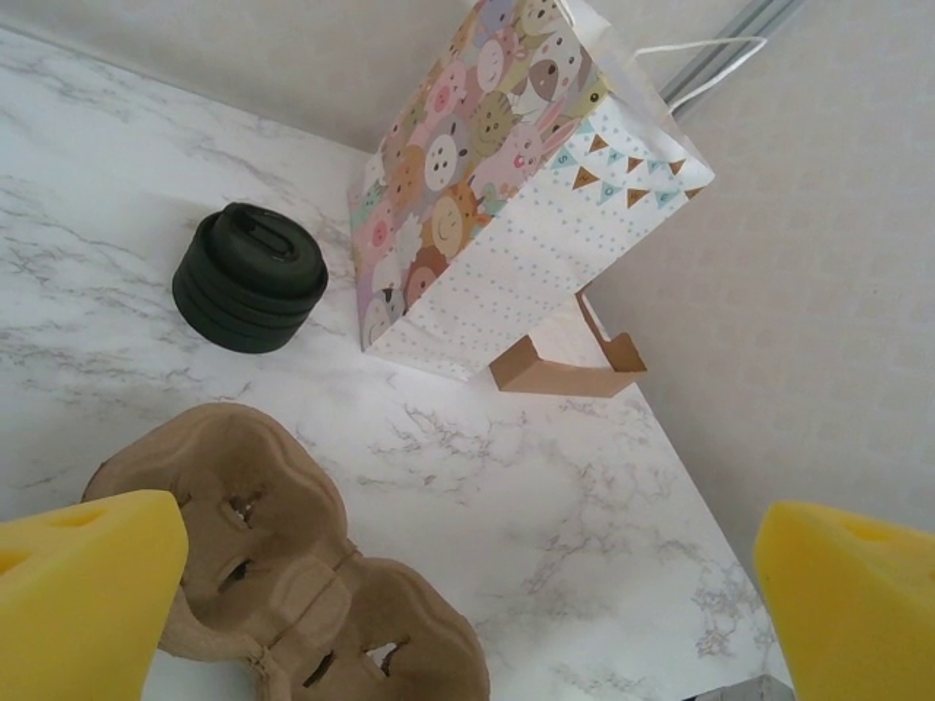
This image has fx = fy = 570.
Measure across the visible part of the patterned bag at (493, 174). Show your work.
Real size ≈ 29.1 cm
Endpoints: (358, 285), (633, 61)
Apparent size = √((633 − 358)² + (285 − 61)²) = 355 px
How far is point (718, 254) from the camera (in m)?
0.770
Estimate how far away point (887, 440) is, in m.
0.632
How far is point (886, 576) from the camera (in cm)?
6.7
